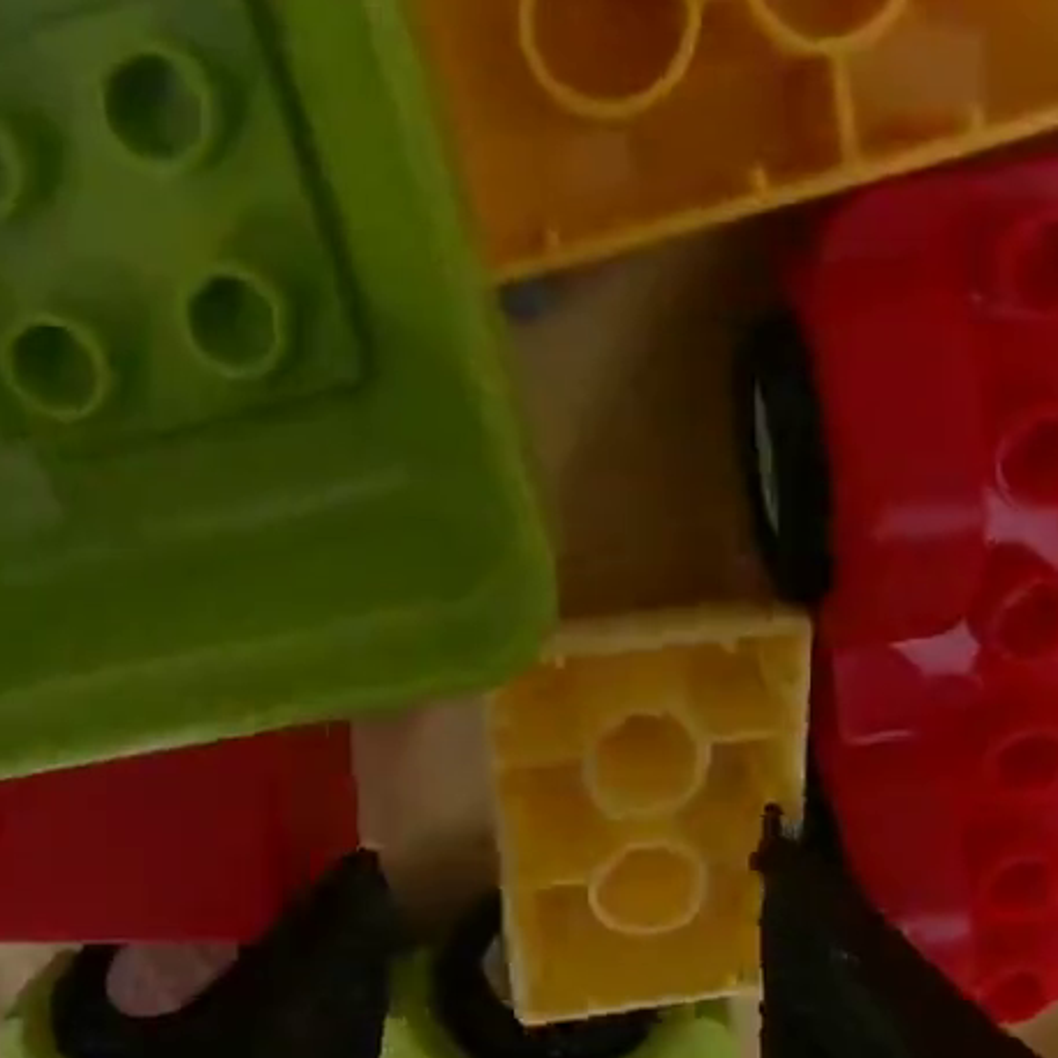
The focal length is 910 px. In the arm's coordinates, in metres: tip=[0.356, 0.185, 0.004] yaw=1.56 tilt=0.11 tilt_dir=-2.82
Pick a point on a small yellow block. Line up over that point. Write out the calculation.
Small yellow block: at (647, 894)
Spot straight below the gripper: (575, 892)
Gap right in the picture: about 0.007 m
Gap up in the picture: about 0.000 m
Picture right, in the arm's axes = (cos(yaw), sin(yaw)) = (cos(1.56), sin(1.56)) = (0.011, 1.000)
Picture up, in the arm's axes = (-sin(yaw), cos(yaw)) = (-1.000, 0.011)
Move = gap right * picture right + gap up * picture up = 0.007 * (0.011, 1.000) + 0.000 * (-1.000, 0.011) = (0.000, 0.007) m
Goal = tip + move = (0.356, 0.185) + (0.000, 0.007) = (0.356, 0.192) m
Distance to move = sqrt(0.000^2 + 0.007^2) = 0.007 m
Lined up before moving (within 0.02 m)? 0.007 < 0.02, so yes
